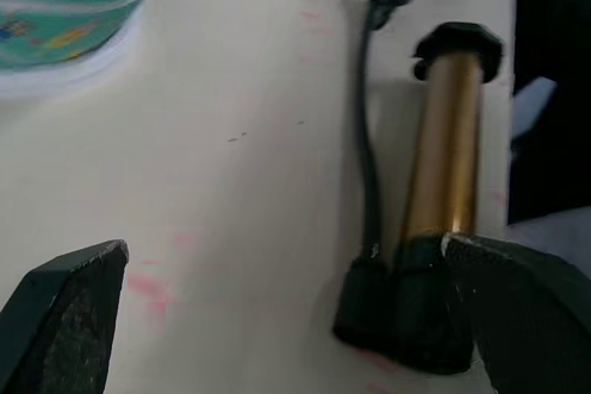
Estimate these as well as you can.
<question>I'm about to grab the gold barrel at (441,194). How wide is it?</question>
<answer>0.024 m</answer>
